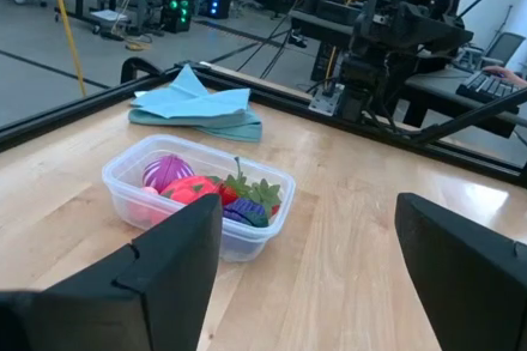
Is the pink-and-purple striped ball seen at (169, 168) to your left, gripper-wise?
Yes
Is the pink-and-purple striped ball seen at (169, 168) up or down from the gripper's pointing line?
Down.
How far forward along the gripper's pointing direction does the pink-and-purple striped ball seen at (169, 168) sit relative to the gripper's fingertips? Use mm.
Approx. 274 mm.
